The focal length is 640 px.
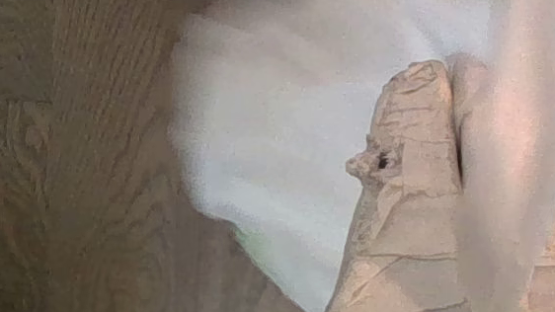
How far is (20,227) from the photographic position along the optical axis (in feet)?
2.452

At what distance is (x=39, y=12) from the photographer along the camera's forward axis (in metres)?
0.696

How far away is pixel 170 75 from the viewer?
0.707 m

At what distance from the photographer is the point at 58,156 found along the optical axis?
28.15 inches

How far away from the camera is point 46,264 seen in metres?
0.758

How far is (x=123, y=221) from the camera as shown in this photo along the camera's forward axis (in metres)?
0.747

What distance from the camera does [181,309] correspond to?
30.37 inches

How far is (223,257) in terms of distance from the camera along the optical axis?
75.7 cm

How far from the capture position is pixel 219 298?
2.521ft

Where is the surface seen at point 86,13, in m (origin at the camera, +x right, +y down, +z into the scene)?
(-0.194, -0.149, 0.697)

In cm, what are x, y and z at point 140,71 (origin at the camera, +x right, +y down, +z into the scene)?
(-14.1, -9.0, 70.6)
